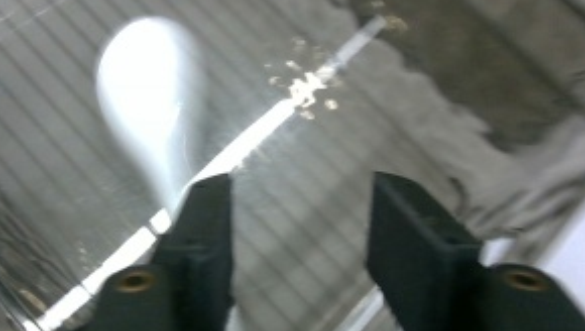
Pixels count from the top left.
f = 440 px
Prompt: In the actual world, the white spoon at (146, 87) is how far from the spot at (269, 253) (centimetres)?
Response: 8.9 cm

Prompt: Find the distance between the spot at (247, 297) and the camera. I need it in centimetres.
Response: 17.5 cm

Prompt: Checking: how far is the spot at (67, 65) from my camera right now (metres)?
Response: 0.189 m

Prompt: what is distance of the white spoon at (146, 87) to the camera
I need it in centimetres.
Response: 18.9 cm

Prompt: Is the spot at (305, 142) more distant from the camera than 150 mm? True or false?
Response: True

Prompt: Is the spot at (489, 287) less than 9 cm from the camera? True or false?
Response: True

